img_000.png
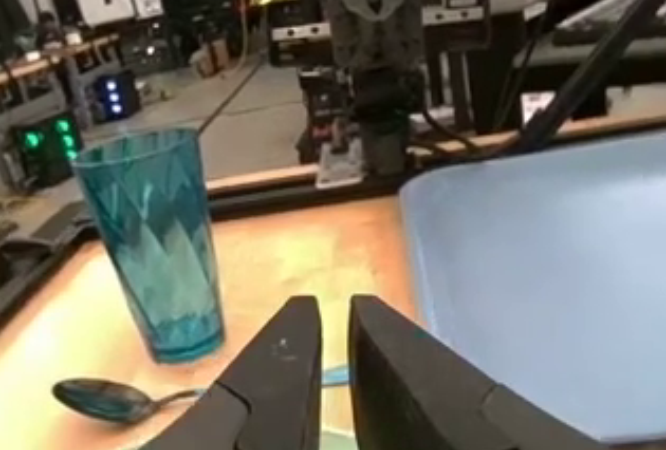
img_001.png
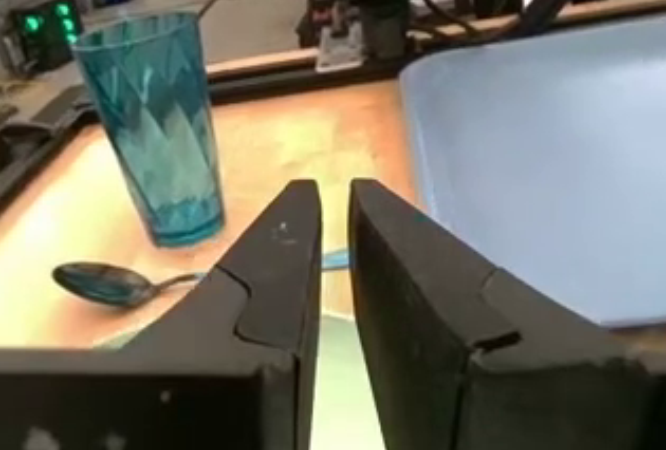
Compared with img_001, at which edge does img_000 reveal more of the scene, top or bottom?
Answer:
top
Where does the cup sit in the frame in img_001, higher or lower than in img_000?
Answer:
higher
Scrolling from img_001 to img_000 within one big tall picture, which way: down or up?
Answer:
up
